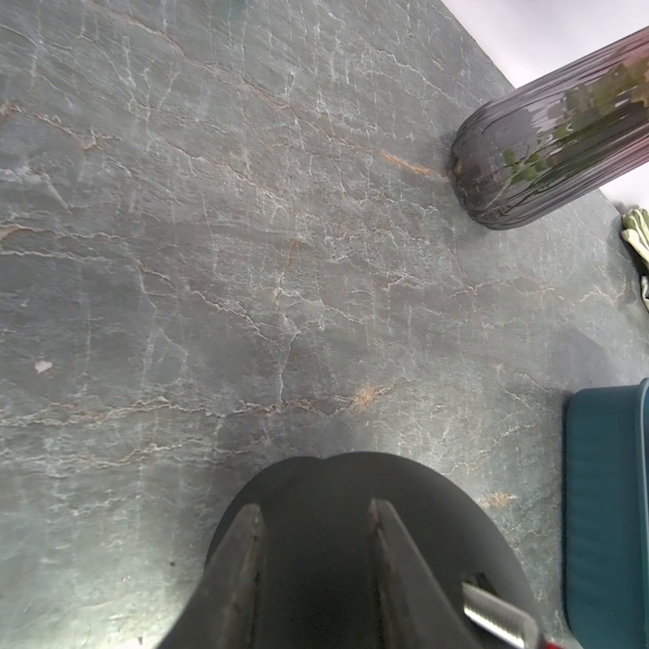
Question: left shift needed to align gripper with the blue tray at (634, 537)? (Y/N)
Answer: N

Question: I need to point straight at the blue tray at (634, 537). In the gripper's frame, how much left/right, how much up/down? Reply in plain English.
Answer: In gripper coordinates, pointing the fingers straight at the blue tray at (634, 537) calls for a shift of 26.1 cm to the right and 19.0 cm down.

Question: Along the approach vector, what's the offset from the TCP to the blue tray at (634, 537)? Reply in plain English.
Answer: The forward distance from the fingertips along the approach axis to the blue tray at (634, 537) is 12.5 cm.

